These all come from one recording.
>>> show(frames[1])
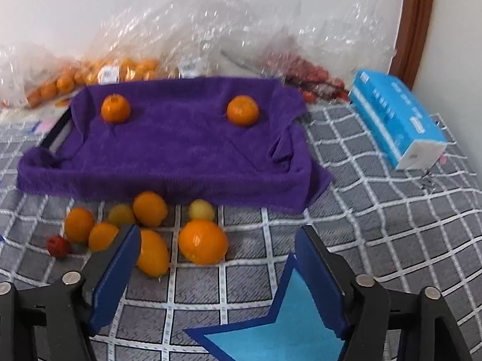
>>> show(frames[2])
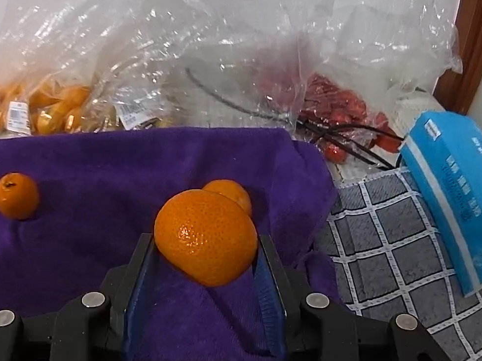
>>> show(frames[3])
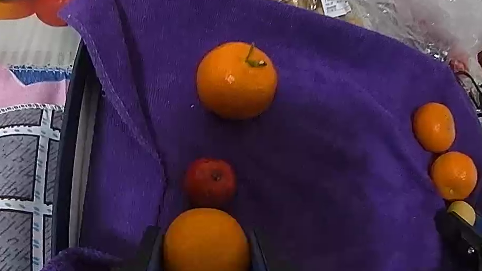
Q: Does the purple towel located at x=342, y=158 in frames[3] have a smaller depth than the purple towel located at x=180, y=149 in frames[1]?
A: yes
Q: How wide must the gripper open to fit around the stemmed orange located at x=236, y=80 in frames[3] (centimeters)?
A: 4.2 cm
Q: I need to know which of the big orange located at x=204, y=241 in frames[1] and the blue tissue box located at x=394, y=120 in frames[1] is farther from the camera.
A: the blue tissue box
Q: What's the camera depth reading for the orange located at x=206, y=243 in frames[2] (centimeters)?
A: 10.4 cm
